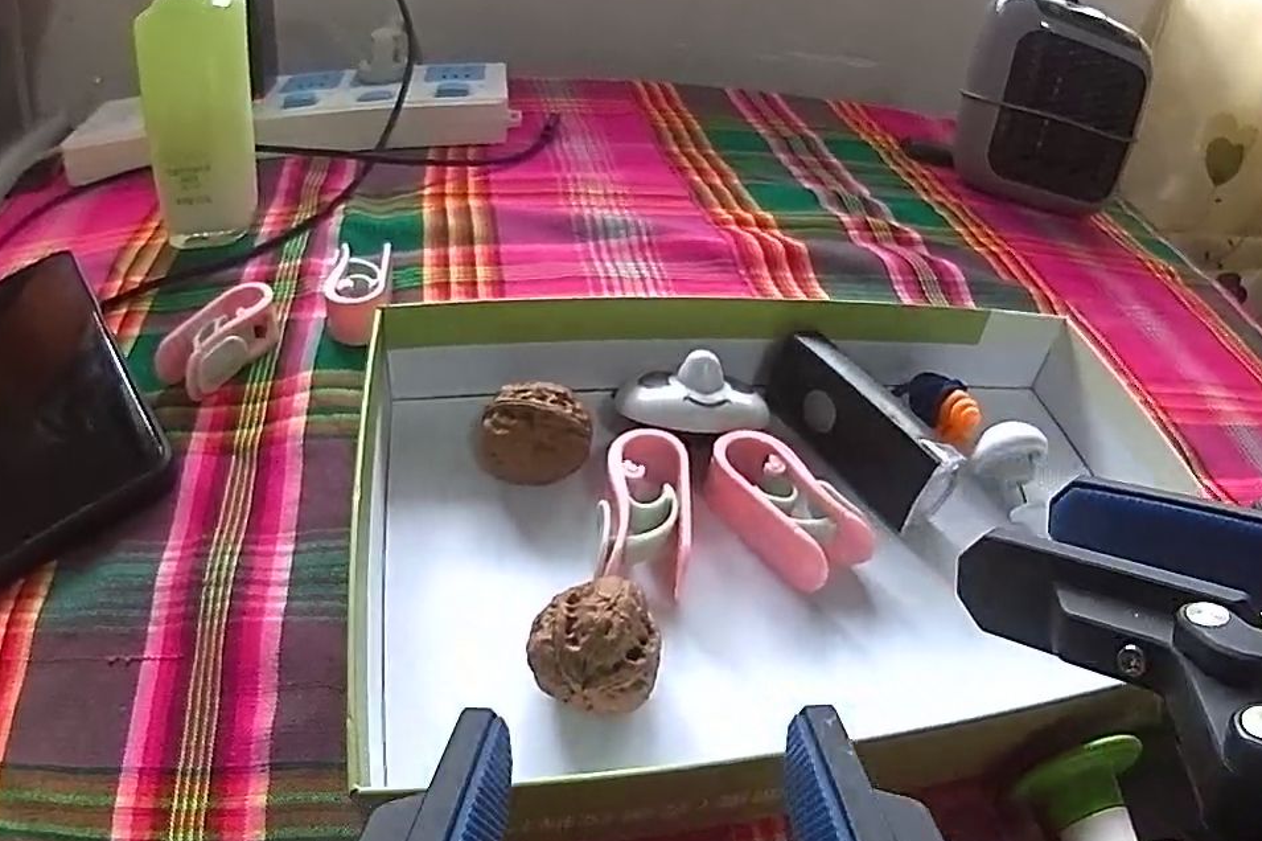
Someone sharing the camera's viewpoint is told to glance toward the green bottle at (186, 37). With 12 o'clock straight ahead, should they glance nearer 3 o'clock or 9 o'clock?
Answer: 9 o'clock
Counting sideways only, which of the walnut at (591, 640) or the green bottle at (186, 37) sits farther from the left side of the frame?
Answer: the walnut
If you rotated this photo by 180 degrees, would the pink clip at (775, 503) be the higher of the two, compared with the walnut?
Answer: no
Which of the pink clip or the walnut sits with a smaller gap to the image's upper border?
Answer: the pink clip
